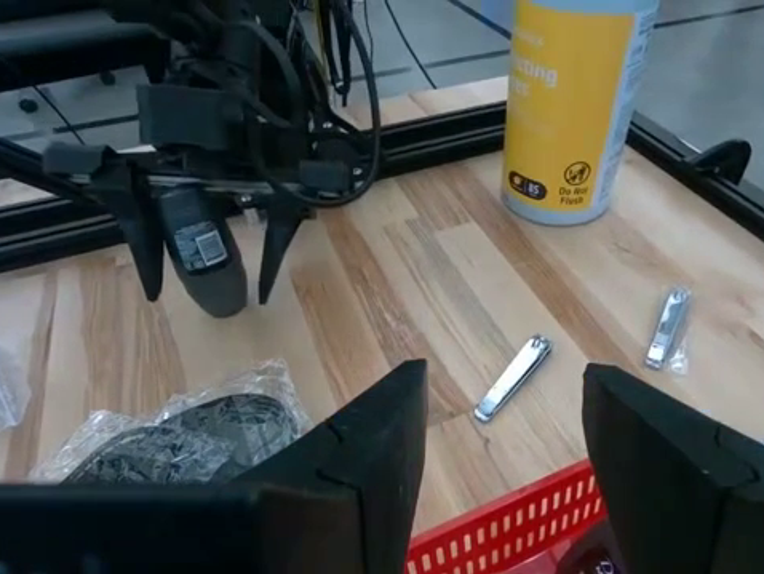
Does a band rising from the image's bottom edge touch the yellow wipes canister at (x=577, y=37) before it touches the barcode label at (x=208, y=242)?

no

If the photo were a map with north at the top, would the barcode label at (x=208, y=242) be south of the yellow wipes canister at (x=577, y=37)?

yes

Suppose the image is mirrored so that its top and bottom trade places. Is the barcode label at (x=208, y=242) then on the left or right side?

left

Sweeping a sheet leftward across the whole view, which ends up covered first: the yellow wipes canister at (x=577, y=37) or the barcode label at (x=208, y=242)?

the yellow wipes canister

